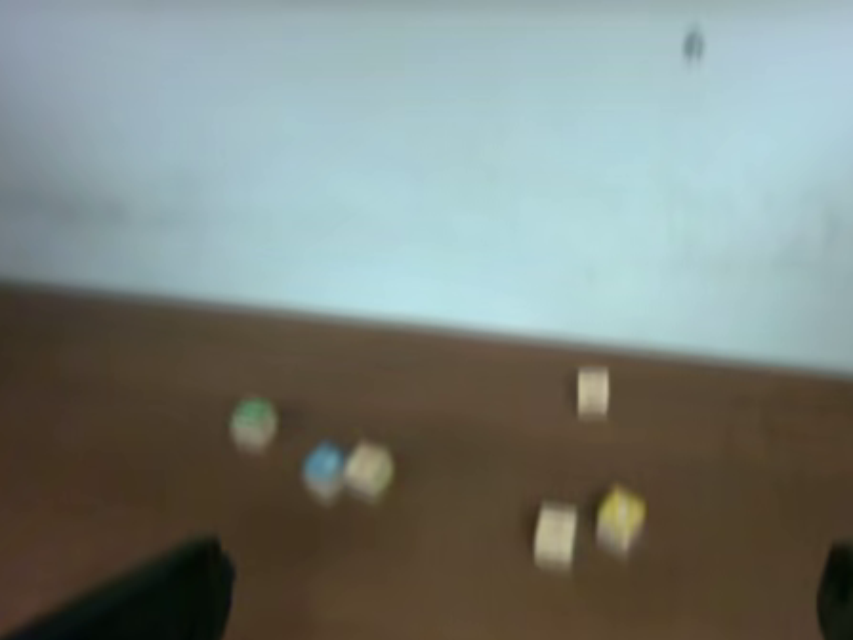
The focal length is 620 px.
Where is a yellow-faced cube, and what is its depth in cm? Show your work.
Pixel: (623, 509)
Edge pixels: (605, 549), (633, 494)
Apparent span = √((633 − 605)² + (549 − 494)²) = 62 px
Physical span ≈ 5.4 cm
Depth = focal length × physical span ÷ apparent span = 620 × 5.4 ÷ 62 = 54.0 cm
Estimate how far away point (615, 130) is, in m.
0.566
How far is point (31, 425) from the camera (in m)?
0.654
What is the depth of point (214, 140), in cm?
65.5
